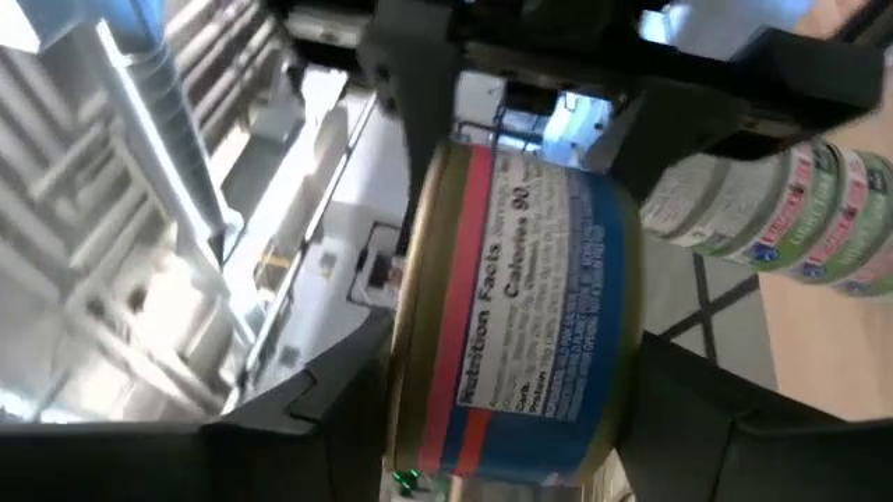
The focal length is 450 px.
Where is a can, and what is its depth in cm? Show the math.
Pixel: (519, 328)
Edge pixels: (400, 302), (639, 334)
Apparent size = sqrt((639 - 400)**2 + (334 - 302)**2) = 241 px
Physical size ~ 4.5 cm
Depth = focal length * physical size / apparent size = 450 * 4.5 / 241 = 8.4 cm
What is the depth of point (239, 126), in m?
3.36
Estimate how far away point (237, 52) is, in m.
3.10
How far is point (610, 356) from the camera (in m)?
0.08
